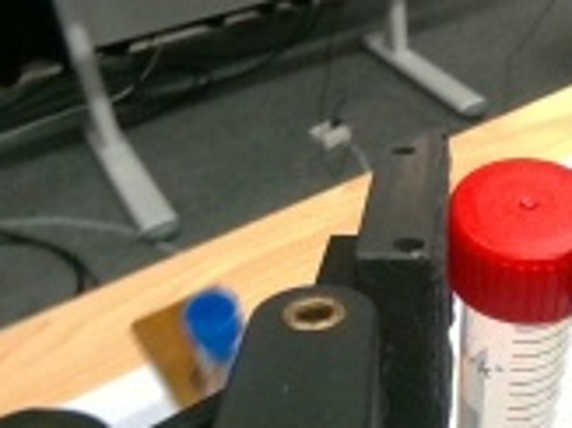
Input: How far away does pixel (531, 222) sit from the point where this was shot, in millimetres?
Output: Somewhere near 86 millimetres.
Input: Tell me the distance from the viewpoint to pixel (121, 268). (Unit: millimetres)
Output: About 1504 millimetres from the camera.
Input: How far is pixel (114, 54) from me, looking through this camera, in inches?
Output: Around 85.9 inches.
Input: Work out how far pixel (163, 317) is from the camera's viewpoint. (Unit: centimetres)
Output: The camera is 44.6 centimetres from pixel (163, 317).
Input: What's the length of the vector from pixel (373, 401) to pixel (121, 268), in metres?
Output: My estimate is 1.475 metres.
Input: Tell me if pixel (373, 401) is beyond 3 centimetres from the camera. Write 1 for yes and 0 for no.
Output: 1
